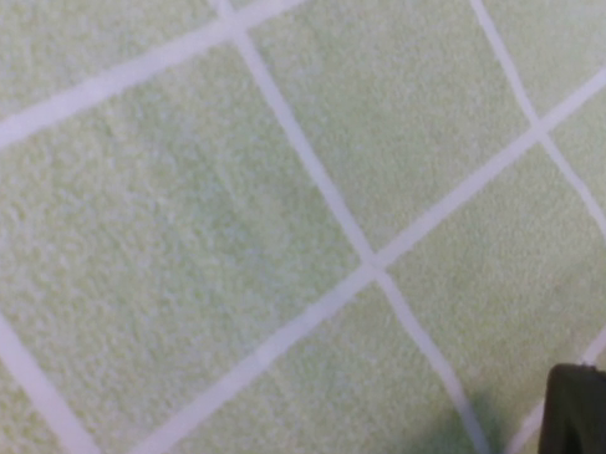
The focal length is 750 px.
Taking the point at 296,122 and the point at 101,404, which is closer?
the point at 101,404

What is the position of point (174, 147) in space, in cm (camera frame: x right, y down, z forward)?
(-1.6, -1.0, 9.7)

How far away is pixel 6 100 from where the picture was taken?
0.285 feet

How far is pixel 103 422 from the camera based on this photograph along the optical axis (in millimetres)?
86

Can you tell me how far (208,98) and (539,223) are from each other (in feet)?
0.208

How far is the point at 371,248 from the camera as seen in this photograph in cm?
11.1

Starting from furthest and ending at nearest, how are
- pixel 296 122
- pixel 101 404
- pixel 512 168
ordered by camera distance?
pixel 512 168, pixel 296 122, pixel 101 404

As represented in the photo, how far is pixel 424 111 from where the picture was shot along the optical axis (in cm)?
12.1

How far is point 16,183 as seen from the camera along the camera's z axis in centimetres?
8.6

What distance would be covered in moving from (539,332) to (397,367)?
3.1 cm

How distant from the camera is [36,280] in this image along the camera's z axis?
85 mm

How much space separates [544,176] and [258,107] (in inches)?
2.25

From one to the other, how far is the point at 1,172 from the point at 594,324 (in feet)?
0.332

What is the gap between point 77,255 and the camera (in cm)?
8.8

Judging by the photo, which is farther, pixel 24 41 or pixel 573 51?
pixel 573 51

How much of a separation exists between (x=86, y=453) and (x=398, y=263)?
0.052 meters

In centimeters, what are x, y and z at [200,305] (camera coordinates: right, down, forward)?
(-1.3, 1.0, 9.5)

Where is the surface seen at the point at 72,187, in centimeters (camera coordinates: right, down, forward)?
(-2.7, -0.5, 8.9)

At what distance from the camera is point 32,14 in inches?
3.54

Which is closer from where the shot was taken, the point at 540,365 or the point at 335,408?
the point at 335,408

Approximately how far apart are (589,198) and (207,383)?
8.3 cm

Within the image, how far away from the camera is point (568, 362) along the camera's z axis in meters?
0.128

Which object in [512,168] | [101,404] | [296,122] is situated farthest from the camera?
[512,168]
